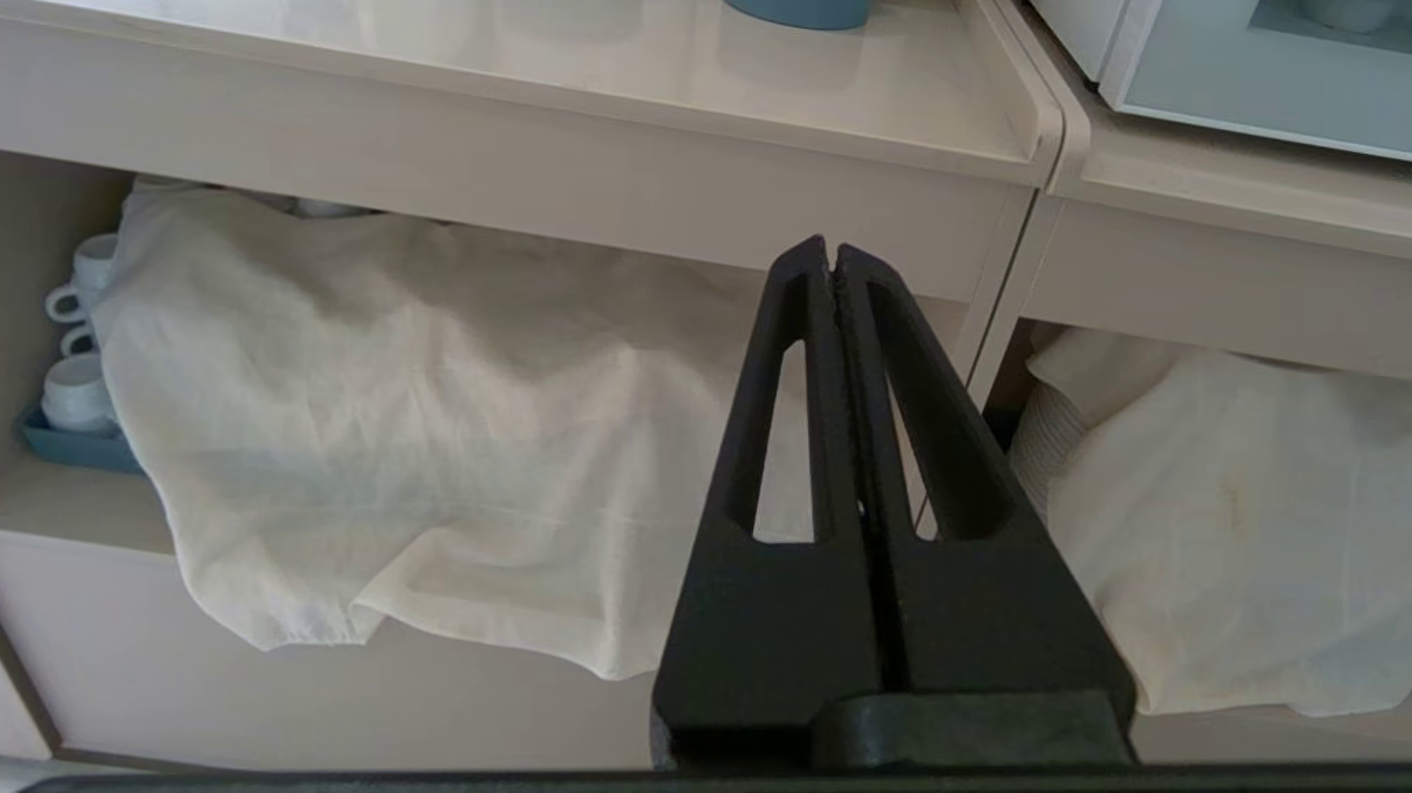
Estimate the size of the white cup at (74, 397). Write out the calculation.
Physical size ≈ 7.1 cm
Endpoints: (64, 359), (84, 432)
Apparent size = √((84 − 64)² + (432 − 359)²) = 76 px
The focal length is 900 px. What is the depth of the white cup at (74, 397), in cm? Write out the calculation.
Distance = focal length × physical size ÷ apparent size = 900 × 7.1 ÷ 76 = 84.1 cm
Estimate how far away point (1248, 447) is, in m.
0.755
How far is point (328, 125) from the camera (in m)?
0.533
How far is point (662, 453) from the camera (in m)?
0.778
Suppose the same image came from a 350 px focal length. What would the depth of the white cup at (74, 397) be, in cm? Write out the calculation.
Distance = focal length × physical size ÷ apparent size = 350 × 7.1 ÷ 76 = 32.7 cm
